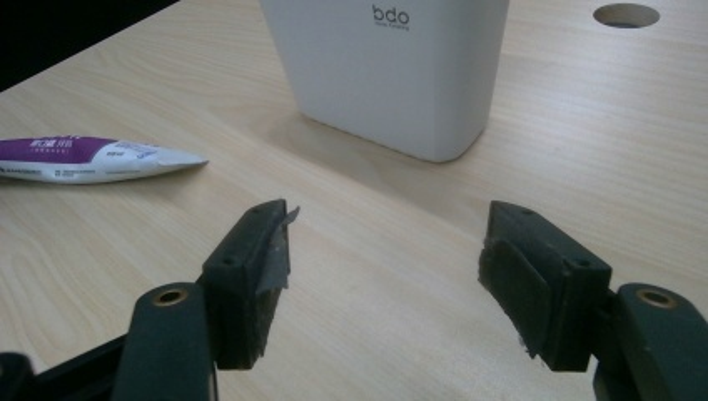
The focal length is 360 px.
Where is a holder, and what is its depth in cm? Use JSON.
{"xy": [393, 67], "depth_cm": 20.0}
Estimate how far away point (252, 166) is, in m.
0.265
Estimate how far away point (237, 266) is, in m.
0.068
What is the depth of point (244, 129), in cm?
29.7
